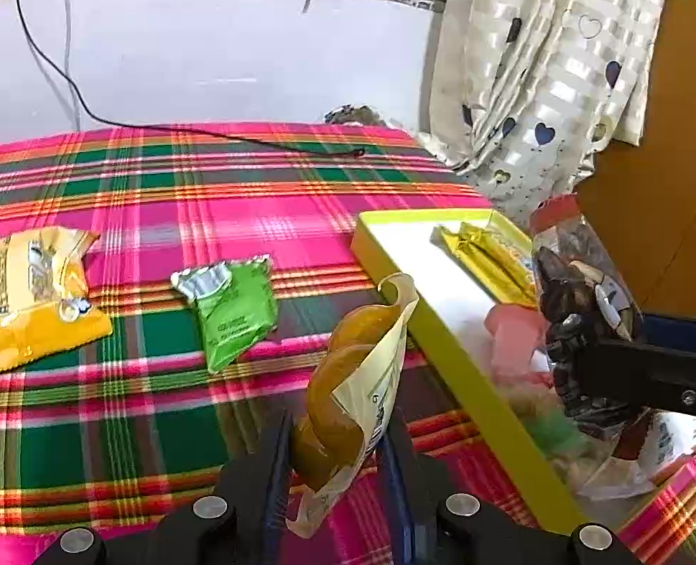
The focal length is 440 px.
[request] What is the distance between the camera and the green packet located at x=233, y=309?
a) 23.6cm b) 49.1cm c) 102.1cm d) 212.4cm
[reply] a)
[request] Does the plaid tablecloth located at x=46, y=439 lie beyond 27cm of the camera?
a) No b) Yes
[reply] a)
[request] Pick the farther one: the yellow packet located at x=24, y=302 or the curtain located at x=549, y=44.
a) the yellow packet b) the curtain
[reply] b)
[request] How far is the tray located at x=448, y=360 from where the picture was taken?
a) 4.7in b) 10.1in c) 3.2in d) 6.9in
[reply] b)
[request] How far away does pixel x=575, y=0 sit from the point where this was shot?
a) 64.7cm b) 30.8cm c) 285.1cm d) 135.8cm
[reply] a)
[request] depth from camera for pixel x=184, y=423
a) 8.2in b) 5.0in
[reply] a)
